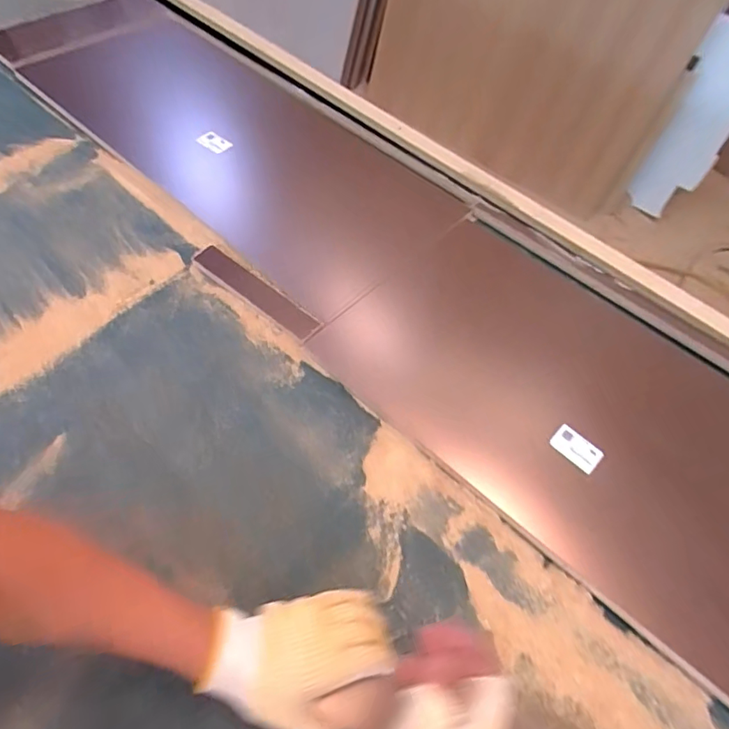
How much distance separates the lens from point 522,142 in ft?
6.993

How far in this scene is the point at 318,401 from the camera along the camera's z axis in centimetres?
66.1

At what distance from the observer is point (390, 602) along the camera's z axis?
1.794ft

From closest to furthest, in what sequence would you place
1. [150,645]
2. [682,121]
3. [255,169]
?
[150,645], [255,169], [682,121]

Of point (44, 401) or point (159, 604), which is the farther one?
point (44, 401)

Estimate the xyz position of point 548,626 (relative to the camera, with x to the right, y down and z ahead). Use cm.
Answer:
(20.3, 28.9, 54.0)

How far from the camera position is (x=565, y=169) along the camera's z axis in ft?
6.769

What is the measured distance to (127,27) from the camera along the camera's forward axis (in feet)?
3.576

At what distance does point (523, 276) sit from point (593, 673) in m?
0.608

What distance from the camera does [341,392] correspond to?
674 mm

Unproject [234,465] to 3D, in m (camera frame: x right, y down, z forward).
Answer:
(-0.163, 0.126, 0.613)

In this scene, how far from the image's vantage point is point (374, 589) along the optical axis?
545mm

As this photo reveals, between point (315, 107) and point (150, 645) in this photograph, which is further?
point (315, 107)

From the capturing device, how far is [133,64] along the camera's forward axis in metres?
1.065

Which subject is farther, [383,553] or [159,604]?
[383,553]

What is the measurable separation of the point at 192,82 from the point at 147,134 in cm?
18.2

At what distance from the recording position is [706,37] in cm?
160.5

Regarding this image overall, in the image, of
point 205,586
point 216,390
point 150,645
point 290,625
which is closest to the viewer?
point 150,645

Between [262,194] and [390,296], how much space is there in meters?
0.481

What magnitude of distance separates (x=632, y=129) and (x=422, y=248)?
1368mm

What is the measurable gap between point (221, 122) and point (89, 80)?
28.7cm

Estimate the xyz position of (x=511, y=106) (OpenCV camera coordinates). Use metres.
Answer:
(0.629, -1.106, 2.105)

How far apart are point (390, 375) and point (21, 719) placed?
90.5 cm
